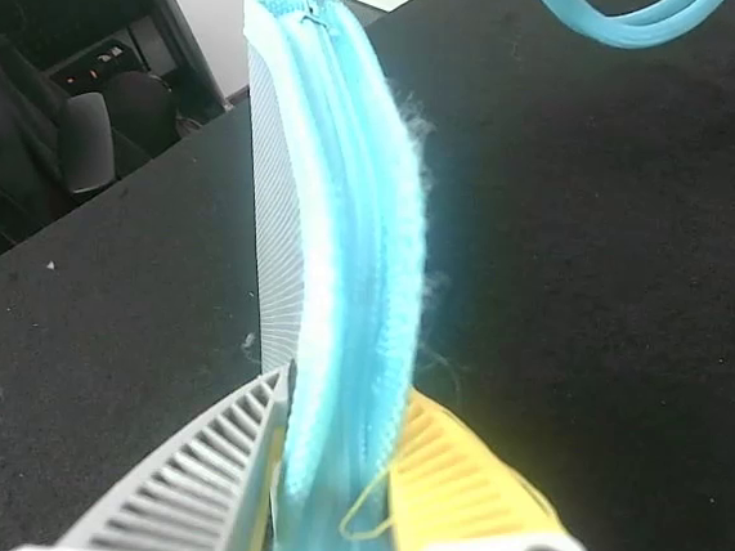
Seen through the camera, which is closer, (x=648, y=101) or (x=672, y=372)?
(x=672, y=372)

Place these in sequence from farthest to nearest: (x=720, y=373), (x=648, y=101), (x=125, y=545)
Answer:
(x=648, y=101) > (x=720, y=373) > (x=125, y=545)

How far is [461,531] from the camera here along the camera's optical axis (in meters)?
0.086

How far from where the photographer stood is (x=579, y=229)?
12.79 inches

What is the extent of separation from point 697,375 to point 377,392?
0.209m

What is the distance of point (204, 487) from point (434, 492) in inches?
1.45

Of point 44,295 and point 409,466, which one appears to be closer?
point 409,466

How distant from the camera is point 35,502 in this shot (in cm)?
30.3

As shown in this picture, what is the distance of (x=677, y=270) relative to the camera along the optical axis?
0.295 metres

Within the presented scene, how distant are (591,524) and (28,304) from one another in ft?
1.209

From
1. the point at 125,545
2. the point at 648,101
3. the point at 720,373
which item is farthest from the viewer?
the point at 648,101

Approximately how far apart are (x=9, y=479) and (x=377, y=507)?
293 millimetres

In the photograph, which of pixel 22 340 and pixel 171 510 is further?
pixel 22 340

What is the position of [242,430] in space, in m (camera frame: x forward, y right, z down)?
(0.111, -0.024, 0.029)

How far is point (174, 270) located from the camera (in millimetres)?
377

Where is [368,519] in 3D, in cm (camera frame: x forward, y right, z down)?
(10.9, 0.0, 4.5)

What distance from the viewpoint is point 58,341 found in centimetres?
36.9

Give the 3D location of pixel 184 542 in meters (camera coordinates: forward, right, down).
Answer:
(0.083, -0.026, 0.038)

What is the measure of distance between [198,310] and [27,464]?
12.1 centimetres

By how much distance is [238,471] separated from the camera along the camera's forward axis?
9.8 cm

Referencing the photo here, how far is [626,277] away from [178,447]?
0.261 metres

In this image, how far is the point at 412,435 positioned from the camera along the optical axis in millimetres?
109

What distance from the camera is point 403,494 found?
0.095 metres
